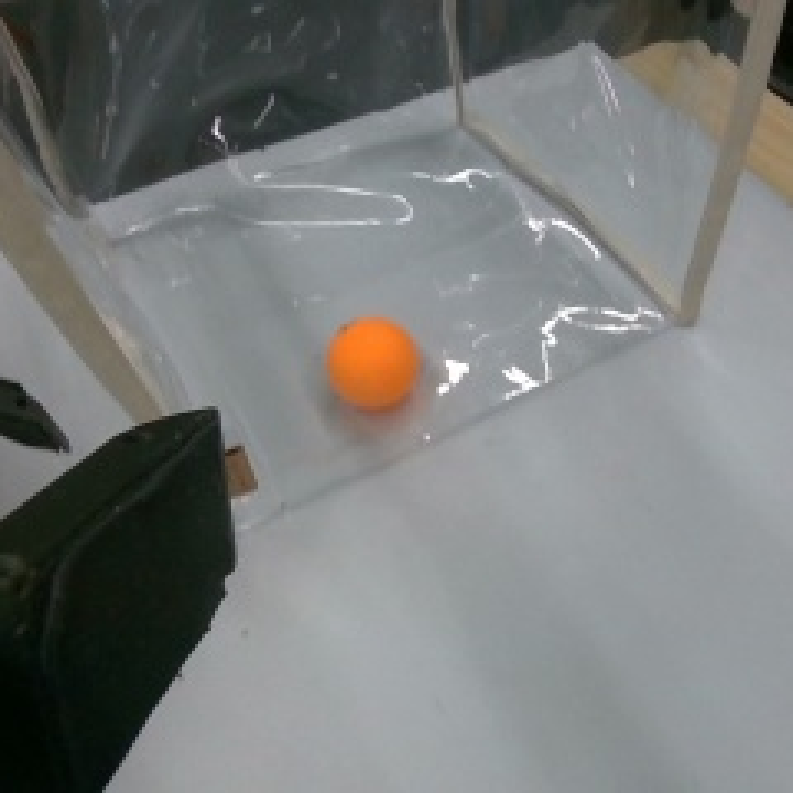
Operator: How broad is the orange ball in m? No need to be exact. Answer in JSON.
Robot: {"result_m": 0.04}
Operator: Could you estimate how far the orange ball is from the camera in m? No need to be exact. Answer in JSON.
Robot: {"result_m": 0.30}
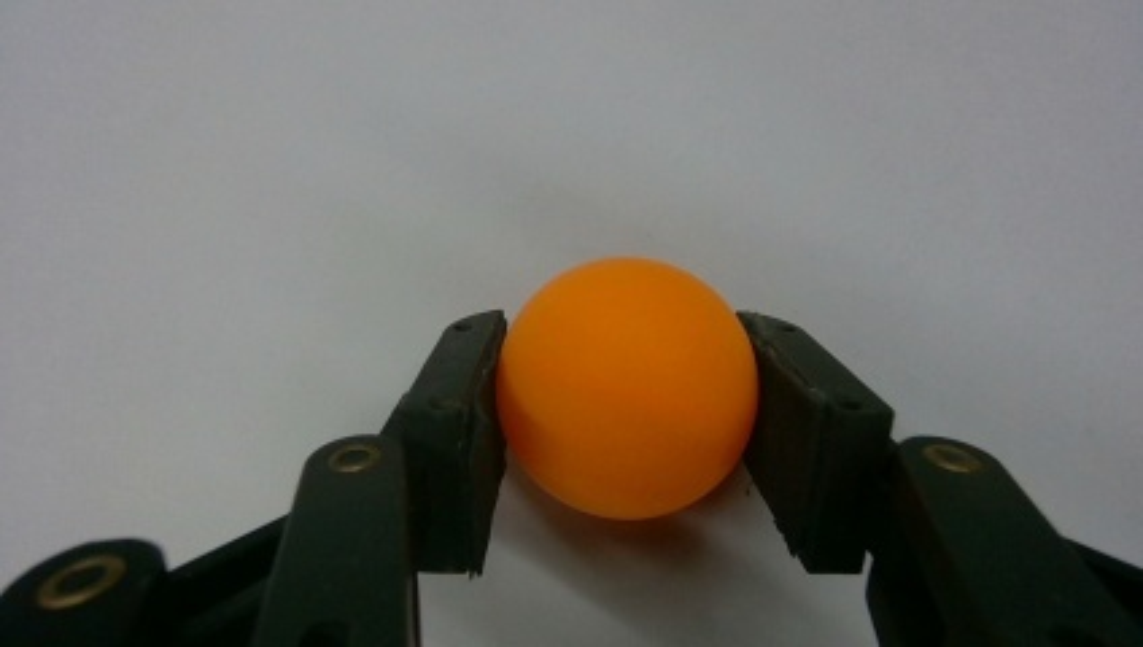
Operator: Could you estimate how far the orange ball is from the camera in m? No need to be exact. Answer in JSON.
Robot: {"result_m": 0.07}
